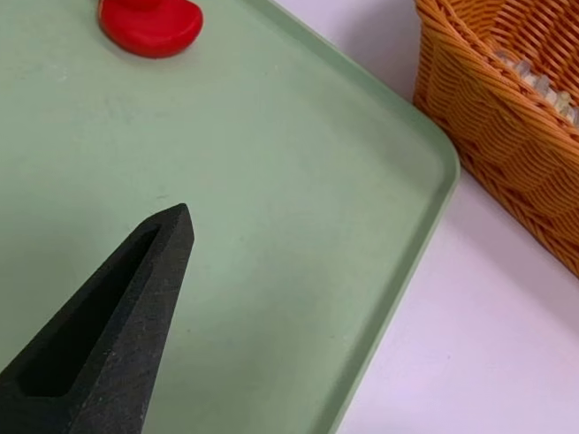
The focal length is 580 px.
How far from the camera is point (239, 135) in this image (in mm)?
310

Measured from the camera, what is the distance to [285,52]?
352 millimetres

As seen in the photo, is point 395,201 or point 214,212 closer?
point 214,212

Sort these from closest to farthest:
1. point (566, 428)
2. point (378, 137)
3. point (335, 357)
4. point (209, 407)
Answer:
point (209, 407), point (335, 357), point (566, 428), point (378, 137)

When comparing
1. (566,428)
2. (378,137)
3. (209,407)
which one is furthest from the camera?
(378,137)

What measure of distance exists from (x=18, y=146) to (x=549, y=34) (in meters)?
0.359

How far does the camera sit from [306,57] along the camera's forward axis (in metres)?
0.357

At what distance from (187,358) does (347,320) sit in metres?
0.078

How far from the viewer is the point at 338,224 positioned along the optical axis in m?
0.302

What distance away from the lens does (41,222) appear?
253 mm

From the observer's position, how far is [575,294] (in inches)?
13.34

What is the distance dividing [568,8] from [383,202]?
0.221m

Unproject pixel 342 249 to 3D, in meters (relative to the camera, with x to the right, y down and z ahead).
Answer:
(0.028, 0.017, 0.295)

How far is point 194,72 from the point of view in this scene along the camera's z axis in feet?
1.055

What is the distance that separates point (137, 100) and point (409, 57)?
195 millimetres

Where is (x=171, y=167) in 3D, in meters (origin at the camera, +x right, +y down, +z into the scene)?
(-0.056, -0.023, 0.286)

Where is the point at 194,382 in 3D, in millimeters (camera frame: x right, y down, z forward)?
(-38, 68, 238)

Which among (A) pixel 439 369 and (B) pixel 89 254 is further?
(A) pixel 439 369

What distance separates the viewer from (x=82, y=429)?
0.231ft

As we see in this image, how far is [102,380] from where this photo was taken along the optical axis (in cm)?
7.6

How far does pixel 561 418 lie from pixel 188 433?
197 millimetres

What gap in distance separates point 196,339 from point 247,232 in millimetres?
59
